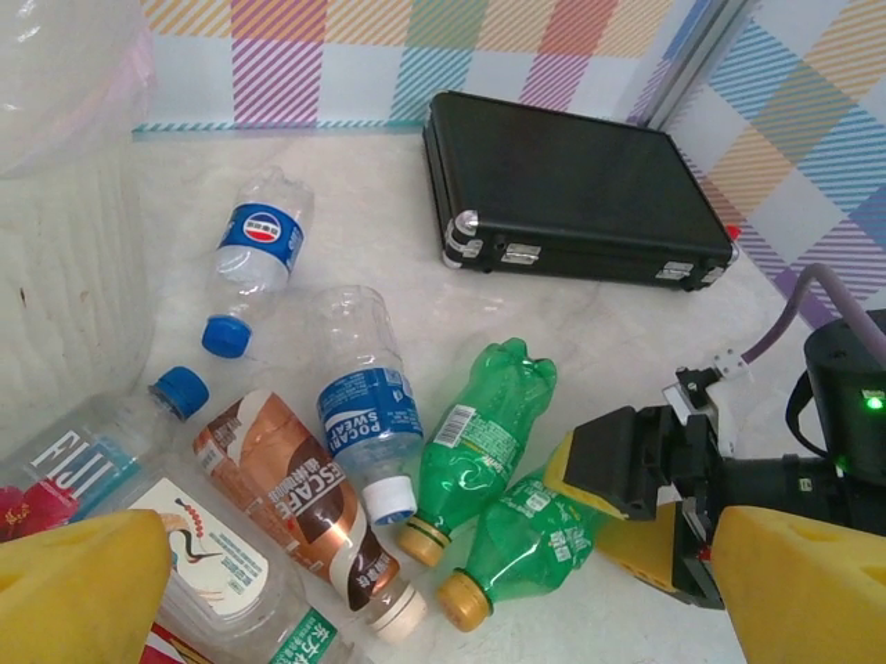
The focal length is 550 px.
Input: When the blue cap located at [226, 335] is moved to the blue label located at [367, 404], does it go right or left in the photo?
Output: right
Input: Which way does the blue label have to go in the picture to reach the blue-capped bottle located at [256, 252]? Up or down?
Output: up
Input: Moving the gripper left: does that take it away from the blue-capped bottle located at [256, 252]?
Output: no
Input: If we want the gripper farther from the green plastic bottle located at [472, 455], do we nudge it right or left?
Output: left
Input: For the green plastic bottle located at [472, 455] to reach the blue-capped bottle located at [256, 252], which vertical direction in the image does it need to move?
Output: up
